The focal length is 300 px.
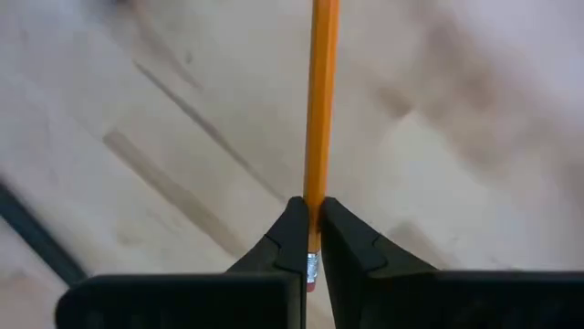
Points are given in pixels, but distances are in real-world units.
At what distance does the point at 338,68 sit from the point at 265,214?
89 mm

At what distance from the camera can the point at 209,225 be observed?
0.549 feet

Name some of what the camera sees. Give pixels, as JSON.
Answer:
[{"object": "orange pencil", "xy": [319, 101]}]

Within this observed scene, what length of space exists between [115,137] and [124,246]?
0.06 m

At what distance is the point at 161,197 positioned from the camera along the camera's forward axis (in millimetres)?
164

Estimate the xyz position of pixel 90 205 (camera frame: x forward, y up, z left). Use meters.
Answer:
(0.164, -0.023, 0.111)

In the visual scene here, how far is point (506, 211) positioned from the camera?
17.1 cm

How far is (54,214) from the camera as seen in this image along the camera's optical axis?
164 mm

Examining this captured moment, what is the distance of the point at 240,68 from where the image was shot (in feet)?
0.51

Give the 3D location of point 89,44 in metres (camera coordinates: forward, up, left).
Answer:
(0.151, 0.061, 0.103)

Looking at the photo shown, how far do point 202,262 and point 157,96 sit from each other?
9.6 cm

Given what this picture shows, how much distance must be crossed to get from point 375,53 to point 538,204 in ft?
0.42

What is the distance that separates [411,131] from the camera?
0.16 metres

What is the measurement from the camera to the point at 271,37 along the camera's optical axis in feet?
0.50

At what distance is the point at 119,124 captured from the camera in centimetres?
15.8
